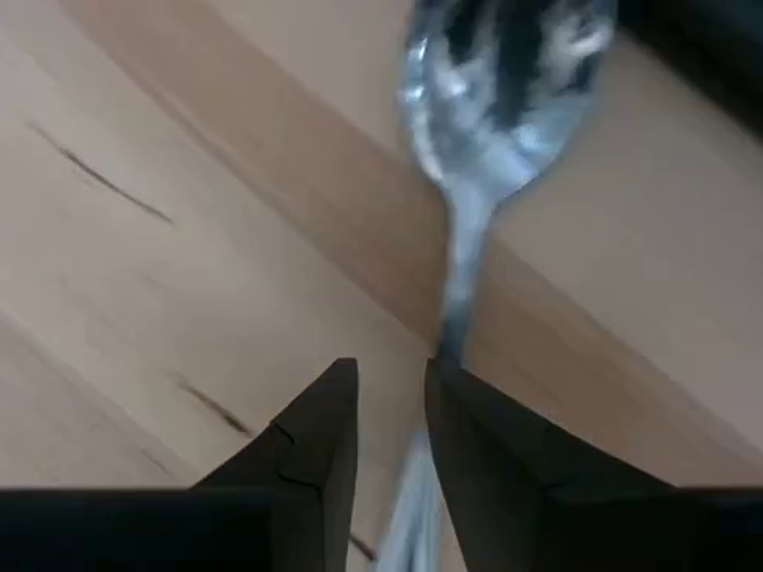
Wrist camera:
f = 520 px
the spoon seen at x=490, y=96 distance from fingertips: 6.5 cm.
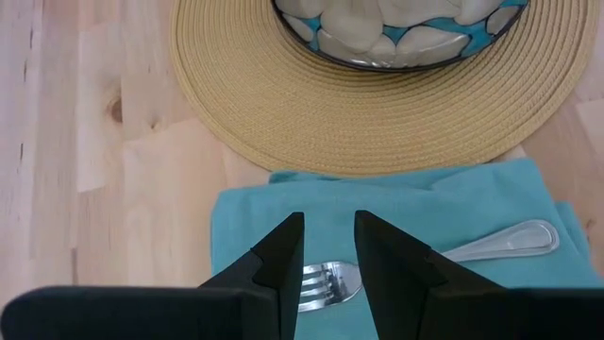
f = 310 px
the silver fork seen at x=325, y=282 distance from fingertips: 10.2 cm.
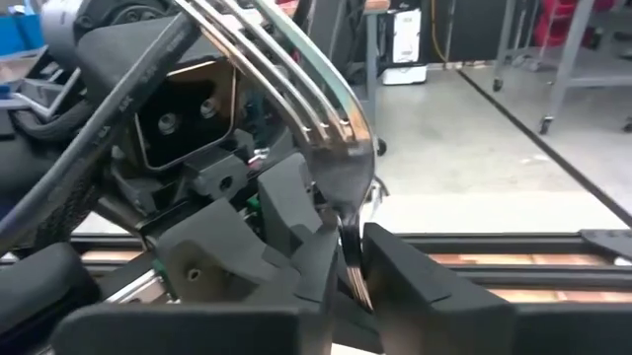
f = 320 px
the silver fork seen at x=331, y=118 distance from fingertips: 4.0 cm.
